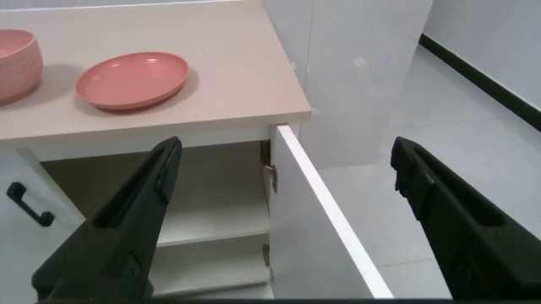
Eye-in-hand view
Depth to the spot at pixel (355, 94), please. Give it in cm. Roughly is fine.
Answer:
112 centimetres
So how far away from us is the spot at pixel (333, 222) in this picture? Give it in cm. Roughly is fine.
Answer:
29 centimetres
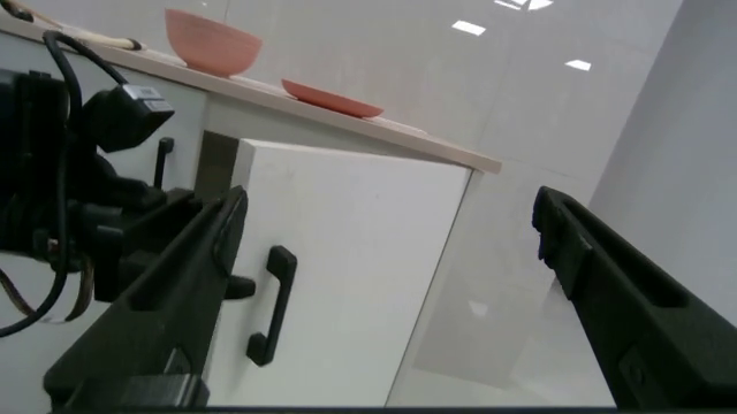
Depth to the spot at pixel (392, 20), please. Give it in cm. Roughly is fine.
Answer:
102 centimetres
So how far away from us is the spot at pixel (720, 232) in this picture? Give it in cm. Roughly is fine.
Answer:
150 centimetres
